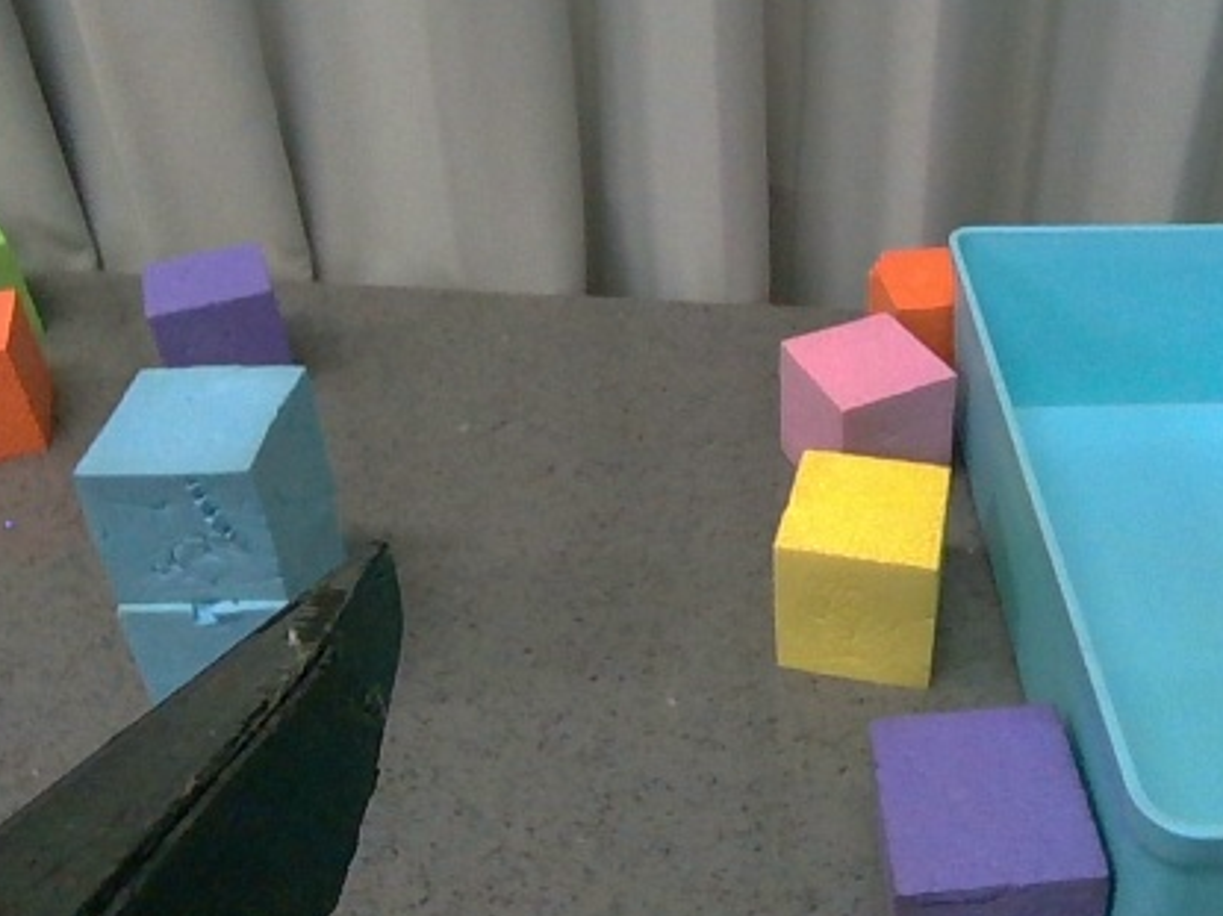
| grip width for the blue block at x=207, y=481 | 86 millimetres. |
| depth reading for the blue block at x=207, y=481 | 374 millimetres. |
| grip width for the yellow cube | 58 millimetres. |
